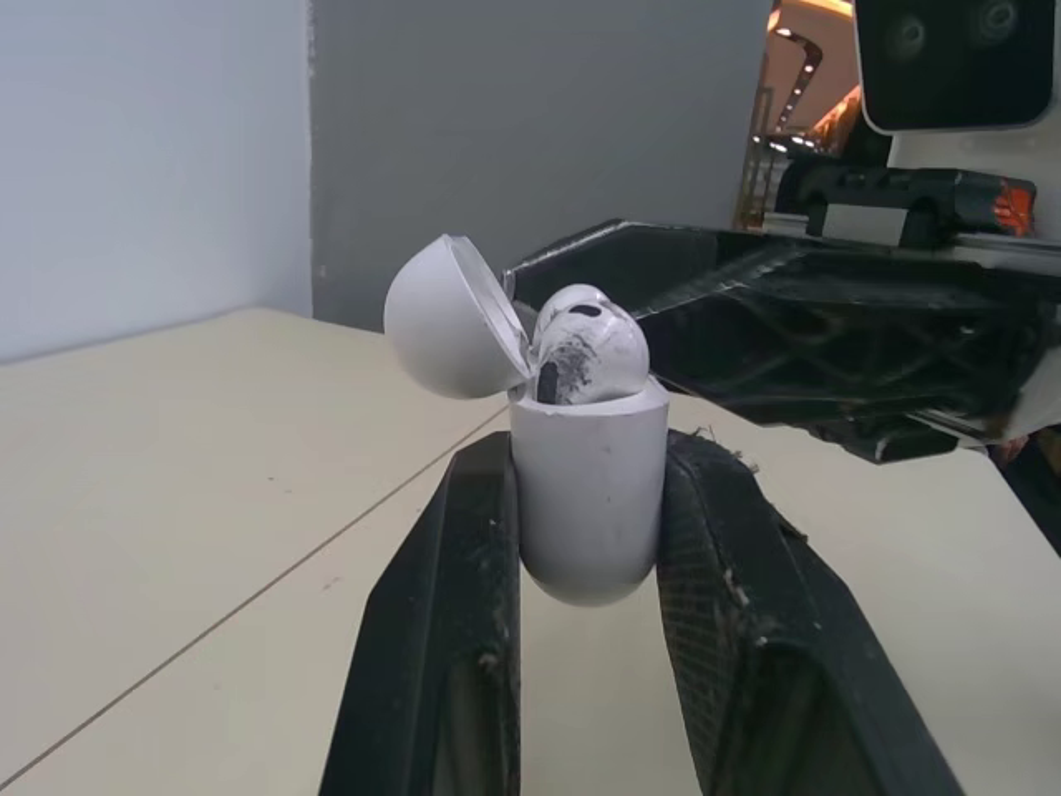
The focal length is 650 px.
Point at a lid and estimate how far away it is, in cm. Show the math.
Pixel: (445, 320)
Edge pixels: (416, 254), (486, 395)
Apparent span = sqrt((486 - 416)^2 + (395 - 254)^2) = 157 px
Real span: about 1.9 cm
Distance = focal length * real span / apparent span = 650 * 1.9 / 157 = 7.9 cm
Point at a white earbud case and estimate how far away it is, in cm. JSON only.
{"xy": [584, 499], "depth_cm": 7.7}
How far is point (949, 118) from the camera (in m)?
0.121
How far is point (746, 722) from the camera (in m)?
0.061
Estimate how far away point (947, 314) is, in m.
0.100
